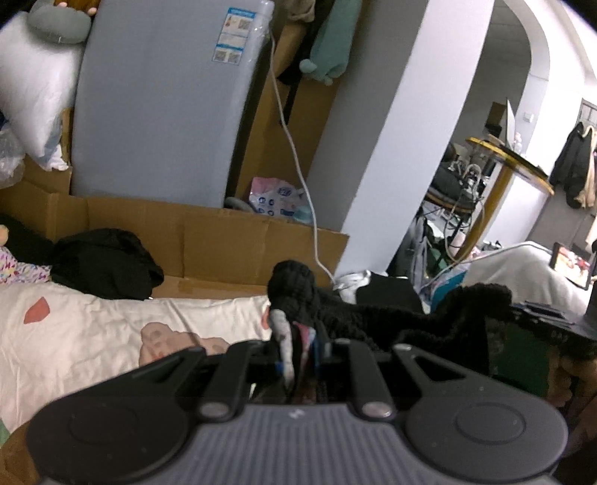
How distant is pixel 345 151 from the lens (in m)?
0.742

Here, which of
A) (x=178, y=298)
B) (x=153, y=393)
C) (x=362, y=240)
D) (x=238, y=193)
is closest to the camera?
(x=153, y=393)

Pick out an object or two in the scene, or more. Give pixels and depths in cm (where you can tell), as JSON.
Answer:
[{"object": "pale printed bedsheet", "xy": [93, 328], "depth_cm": 45.8}, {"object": "black knitted garment", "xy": [392, 317]}, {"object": "grey washing machine", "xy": [161, 105], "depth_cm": 51.5}, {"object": "white pillar", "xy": [403, 123], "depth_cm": 59.1}, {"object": "cardboard wall", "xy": [224, 243], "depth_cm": 69.6}]

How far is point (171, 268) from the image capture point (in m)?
0.711

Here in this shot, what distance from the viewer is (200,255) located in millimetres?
706

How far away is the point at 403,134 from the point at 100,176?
0.792 metres

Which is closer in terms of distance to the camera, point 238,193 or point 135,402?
point 135,402

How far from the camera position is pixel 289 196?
0.986 metres

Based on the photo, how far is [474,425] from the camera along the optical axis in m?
0.046

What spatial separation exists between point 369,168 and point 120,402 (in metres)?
0.695

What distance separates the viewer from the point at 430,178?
71.1 cm

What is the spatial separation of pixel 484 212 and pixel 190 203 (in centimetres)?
132.1

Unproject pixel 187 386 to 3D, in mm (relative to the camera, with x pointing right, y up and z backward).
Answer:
(-32, -36, -70)

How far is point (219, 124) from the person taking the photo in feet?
1.920

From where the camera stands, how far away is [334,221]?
77.9 centimetres

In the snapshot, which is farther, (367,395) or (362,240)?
(362,240)

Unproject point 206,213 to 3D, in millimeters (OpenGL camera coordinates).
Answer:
(-222, 123, -646)

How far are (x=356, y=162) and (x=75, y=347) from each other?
794 mm
